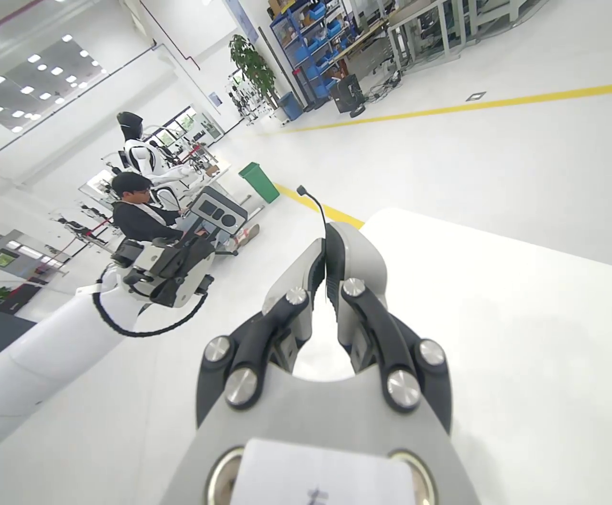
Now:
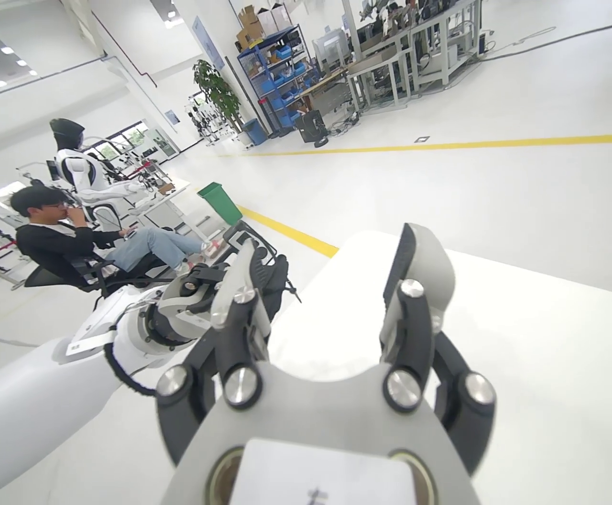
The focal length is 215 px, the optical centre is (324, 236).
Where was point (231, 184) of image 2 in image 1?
[269, 163]
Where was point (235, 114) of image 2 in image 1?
[271, 89]
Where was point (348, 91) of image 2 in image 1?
[389, 46]
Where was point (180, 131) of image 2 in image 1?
[222, 113]
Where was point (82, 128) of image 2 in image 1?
[140, 119]
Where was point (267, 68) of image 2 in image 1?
[300, 33]
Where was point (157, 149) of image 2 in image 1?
[204, 132]
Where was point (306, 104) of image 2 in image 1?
[342, 69]
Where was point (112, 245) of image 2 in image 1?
[174, 222]
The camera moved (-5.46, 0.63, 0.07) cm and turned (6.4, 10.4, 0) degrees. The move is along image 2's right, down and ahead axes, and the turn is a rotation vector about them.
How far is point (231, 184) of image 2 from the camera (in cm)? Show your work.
Match in image 1: (269, 163)
Lens distortion: small
With the camera's turn undone = (269, 163) rotated by (-6.4, -10.4, 0) degrees = (227, 185)
Shift in x = 227 - 231 = -4 px, too small to triangulate
Estimated depth ≈ 369.2 cm
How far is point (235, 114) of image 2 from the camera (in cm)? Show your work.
Match in image 1: (271, 89)
Lens distortion: small
With the camera's turn undone = (271, 89) rotated by (-6.4, -10.4, 0) degrees = (232, 114)
Shift in x = 232 - 235 = -3 px, too small to triangulate
Estimated depth ≈ 482.9 cm
